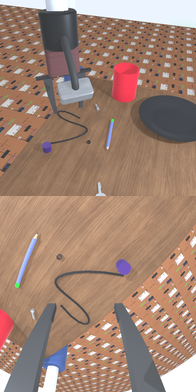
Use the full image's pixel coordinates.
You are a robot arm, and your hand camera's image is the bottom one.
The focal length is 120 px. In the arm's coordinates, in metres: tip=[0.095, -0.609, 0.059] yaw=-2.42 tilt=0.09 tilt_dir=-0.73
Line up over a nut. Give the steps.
Nut: pixel (59, 258)
Where the gripper would land: (85, 265)
Offset right in the picture ~ -0.047 m
Offset up in the picture ~ 0.015 m
Picture right, in the arm's axes = (cos(yaw), sin(yaw)) = (cos(-2.42), sin(-2.42)) = (-0.751, -0.661)
Picture up, in the arm's axes = (-sin(yaw), cos(yaw)) = (0.661, -0.751)
Move = offset right * picture right + offset up * picture up = -0.047 * (-0.751, -0.661) + 0.015 * (0.661, -0.751) = (0.045, 0.020) m
Target = tip + move = (0.095, -0.609) + (0.045, 0.020) = (0.140, -0.589) m
Length of the move = sqrt(0.045**2 + 0.020**2) = 0.049 m
Lined up before moving (within 0.02 m)? 0.049 >= 0.02, so no
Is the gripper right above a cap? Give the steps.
Cap: pixel (123, 267)
Where the gripper would land: (85, 265)
Offset right in the picture ~ 0.064 m
Offset up in the picture ~ 0.005 m
Picture right, in the arm's axes = (cos(yaw), sin(yaw)) = (cos(-2.42), sin(-2.42)) = (-0.751, -0.661)
Picture up, in the arm's axes = (-sin(yaw), cos(yaw)) = (0.661, -0.751)
Move = offset right * picture right + offset up * picture up = 0.064 * (-0.751, -0.661) + 0.005 * (0.661, -0.751) = (-0.045, -0.046) m
Target = tip + move = (0.095, -0.609) + (-0.045, -0.046) = (0.050, -0.655) m
Length of the move = sqrt((-0.045)**2 + (-0.046)**2) = 0.064 m
Lined up (within 0.02 m)? 0.064 >= 0.02, so no
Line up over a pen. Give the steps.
Pen: pixel (26, 260)
Where the gripper would land: (85, 265)
Offset right in the picture ~ -0.110 m
Offset up in the picture ~ 0.016 m
Picture right, in the arm's axes = (cos(yaw), sin(yaw)) = (cos(-2.42), sin(-2.42)) = (-0.751, -0.661)
Picture up, in the arm's axes = (-sin(yaw), cos(yaw)) = (0.661, -0.751)
Move = offset right * picture right + offset up * picture up = -0.110 * (-0.751, -0.661) + 0.016 * (0.661, -0.751) = (0.093, 0.061) m
Target = tip + move = (0.095, -0.609) + (0.093, 0.061) = (0.188, -0.548) m
Length of the move = sqrt(0.093**2 + 0.061**2) = 0.111 m
Lined up before moving (within 0.02 m)? 0.111 >= 0.02, so no
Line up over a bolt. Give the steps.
Bolt: pixel (32, 313)
Where the gripper would land: (85, 265)
Offset right in the picture ~ -0.125 m
Offset up in the picture ~ -0.113 m
Picture right, in the arm's axes = (cos(yaw), sin(yaw)) = (cos(-2.42), sin(-2.42)) = (-0.751, -0.661)
Picture up, in the arm's axes = (-sin(yaw), cos(yaw)) = (0.661, -0.751)
Move = offset right * picture right + offset up * picture up = -0.125 * (-0.751, -0.661) + (-0.113) * (0.661, -0.751) = (0.019, 0.167) m
Target = tip + move = (0.095, -0.609) + (0.019, 0.167) = (0.114, -0.442) m
Length of the move = sqrt(0.019**2 + 0.167**2) = 0.168 m
Lined up before moving (within 0.02 m)? 0.168 >= 0.02, so no
